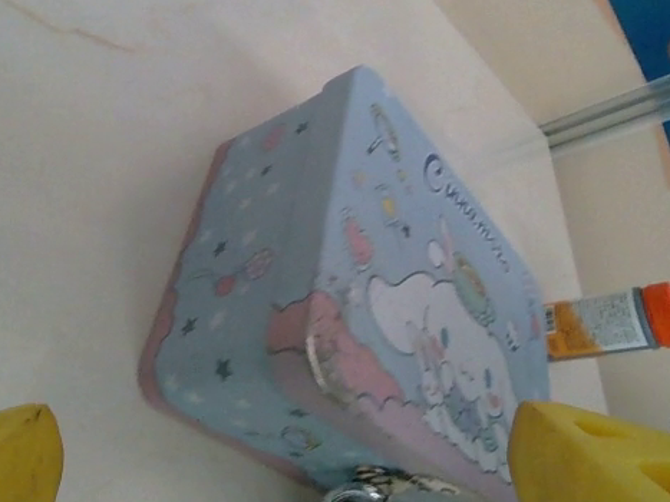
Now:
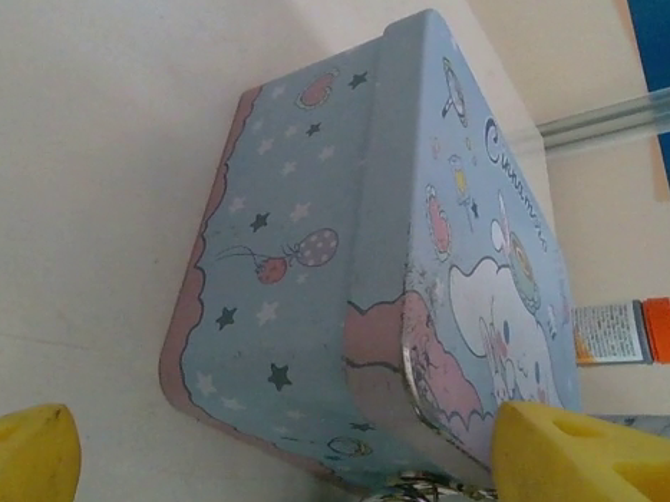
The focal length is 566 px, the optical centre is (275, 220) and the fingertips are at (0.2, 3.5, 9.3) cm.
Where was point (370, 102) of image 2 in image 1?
[307, 147]
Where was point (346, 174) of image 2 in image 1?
[284, 204]
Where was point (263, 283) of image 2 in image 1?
[217, 296]
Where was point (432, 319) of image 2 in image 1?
[343, 315]
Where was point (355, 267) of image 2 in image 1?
[280, 276]
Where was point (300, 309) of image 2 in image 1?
[241, 314]
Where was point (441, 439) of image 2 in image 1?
[350, 415]
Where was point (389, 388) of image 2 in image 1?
[298, 369]
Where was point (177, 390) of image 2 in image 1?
[152, 389]
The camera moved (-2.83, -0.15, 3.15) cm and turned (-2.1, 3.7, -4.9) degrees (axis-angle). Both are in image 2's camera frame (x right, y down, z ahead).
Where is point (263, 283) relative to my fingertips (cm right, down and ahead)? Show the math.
Same point in image 1: (217, 296)
Lens distortion: small
Corrected for the turn = (217, 296) rotated by (2.1, -3.7, 4.9) degrees = (175, 269)
Parallax in x = 175 - 263 = -88 px
Pixels from centre = 175 - 275 = -100 px
Depth = (focal length * move right - pixels from centre * move ahead) / parallax = (566 * (-2.83) - (-100) * 3.15) / (-88) = (-1601.78 - (-315)) / (-88) = -1286.78 / (-88) = 14.6 cm
Right of the camera = (x - centre x) * depth / focal length = (263 - 275) * 14.6 / 566 = -0.3 cm
Down from the camera = (y - centre y) * depth / focal length = (283 - 220) * 14.6 / 566 = 1.6 cm
From the fingertips = (right, down, depth) - fingertips = (-0.3, 1.6, 14.6) - (0.2, 3.5, 9.3) = (-0.5, -1.9, 5.3) cm
Between the fingers? no
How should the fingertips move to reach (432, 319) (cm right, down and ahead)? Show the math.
Same point in image 1: (343, 315)
Lens distortion: small
Corrected for the turn = (343, 315) rotated by (2.1, -3.7, 4.9) degrees = (299, 297)
Parallax in x = 299 - 432 = -133 px
Pixels from centre = 299 - 275 = 24 px
Depth = (focal length * move right - pixels from centre * move ahead) / parallax = (566 * (-2.83) - 24 * 3.15) / (-133) = (-1601.78 - 75.6) / (-133) = -1677.38 / (-133) = 12.6 cm
Right of the camera = (x - centre x) * depth / focal length = (432 - 275) * 12.6 / 566 = 3.5 cm
Down from the camera = (y - centre y) * depth / focal length = (319 - 220) * 12.6 / 566 = 2.2 cm
From the fingertips = (right, down, depth) - fingertips = (3.5, 2.2, 12.6) - (0.2, 3.5, 9.3) = (3.3, -1.3, 3.3) cm
Between the fingers? no
